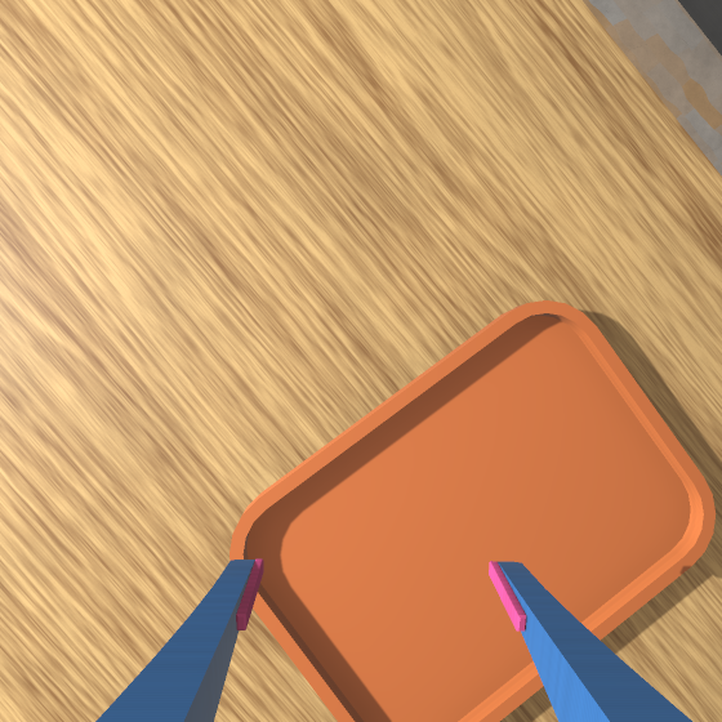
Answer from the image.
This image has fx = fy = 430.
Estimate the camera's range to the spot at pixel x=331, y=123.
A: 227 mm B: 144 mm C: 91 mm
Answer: A
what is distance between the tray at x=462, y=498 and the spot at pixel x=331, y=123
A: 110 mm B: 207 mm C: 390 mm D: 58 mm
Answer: B
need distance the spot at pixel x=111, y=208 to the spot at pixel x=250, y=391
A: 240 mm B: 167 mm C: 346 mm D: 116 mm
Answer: D
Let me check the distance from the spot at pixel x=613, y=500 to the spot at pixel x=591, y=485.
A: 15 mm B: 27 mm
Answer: A
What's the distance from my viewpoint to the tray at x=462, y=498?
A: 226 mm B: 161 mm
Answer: A
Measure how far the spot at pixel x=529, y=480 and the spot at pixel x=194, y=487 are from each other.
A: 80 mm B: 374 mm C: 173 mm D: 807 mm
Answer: C
